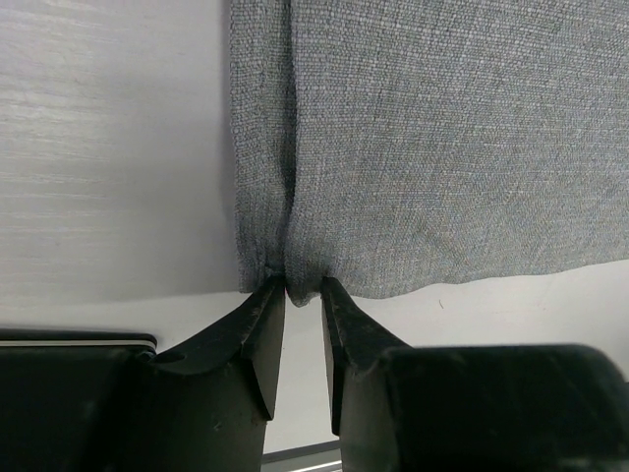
what's the real distance the napkin at <442, 147> to pixel <512, 299>
Options: 8.0 in | 4.7 in
Answer: 4.7 in
How far from the camera would you say the napkin at <442, 147> is?
Options: 5.2 in | 2.5 in
Answer: 5.2 in
How far away from the viewer does pixel <562, 324> sit?
Options: 14.1 in | 9.8 in
Answer: 9.8 in
Let me know the depth of pixel <313, 123>.
Options: 7.8 in | 4.4 in
Answer: 4.4 in
Which is closer to the camera if you compare pixel <348, 249> and pixel <465, 296>?
Options: pixel <465, 296> | pixel <348, 249>
Answer: pixel <348, 249>
